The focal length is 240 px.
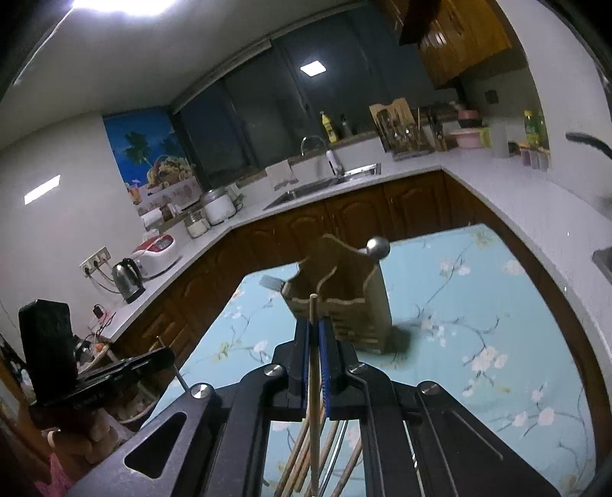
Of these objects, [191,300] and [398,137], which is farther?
[398,137]

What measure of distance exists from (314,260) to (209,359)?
0.35 meters

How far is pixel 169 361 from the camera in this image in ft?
0.56

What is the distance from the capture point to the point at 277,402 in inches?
2.69

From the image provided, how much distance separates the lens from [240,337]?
0.52 metres

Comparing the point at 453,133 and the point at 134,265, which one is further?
the point at 453,133

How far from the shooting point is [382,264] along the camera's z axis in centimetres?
55.7

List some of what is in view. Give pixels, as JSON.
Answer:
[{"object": "wooden chopstick", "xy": [314, 401]}]

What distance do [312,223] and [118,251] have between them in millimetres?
1394

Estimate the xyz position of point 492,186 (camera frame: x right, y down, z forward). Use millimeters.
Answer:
(595, -249, 570)

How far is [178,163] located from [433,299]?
8.222ft

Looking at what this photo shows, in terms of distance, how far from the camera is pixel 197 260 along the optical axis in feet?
4.33

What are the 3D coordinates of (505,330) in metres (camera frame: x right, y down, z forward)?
(0.301, 0.105, 0.260)

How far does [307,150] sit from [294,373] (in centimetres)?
191.4

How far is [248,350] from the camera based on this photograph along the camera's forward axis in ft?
1.55

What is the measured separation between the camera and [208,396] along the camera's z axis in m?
0.06

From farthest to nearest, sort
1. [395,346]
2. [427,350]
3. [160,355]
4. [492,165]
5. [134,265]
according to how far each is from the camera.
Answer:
1. [134,265]
2. [492,165]
3. [395,346]
4. [427,350]
5. [160,355]

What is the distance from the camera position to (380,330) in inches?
12.92
